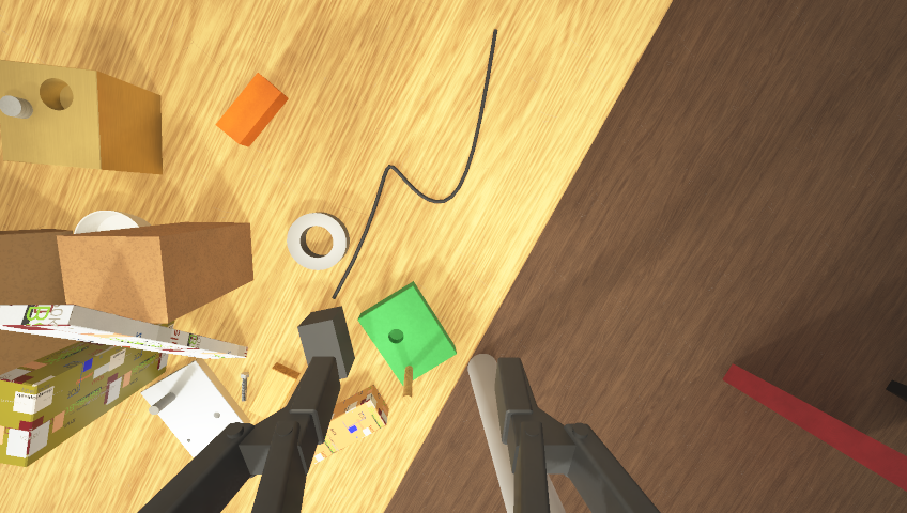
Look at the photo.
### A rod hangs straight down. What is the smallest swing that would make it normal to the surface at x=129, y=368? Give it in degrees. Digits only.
90

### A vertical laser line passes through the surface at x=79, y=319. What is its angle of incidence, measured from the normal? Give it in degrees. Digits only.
90

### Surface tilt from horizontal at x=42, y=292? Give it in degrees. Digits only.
65

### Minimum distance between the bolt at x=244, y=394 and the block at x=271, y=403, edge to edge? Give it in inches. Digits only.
0.3

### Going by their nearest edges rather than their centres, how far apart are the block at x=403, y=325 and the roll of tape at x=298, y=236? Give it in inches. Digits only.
2.3

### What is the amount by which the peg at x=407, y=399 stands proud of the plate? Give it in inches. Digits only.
2.4

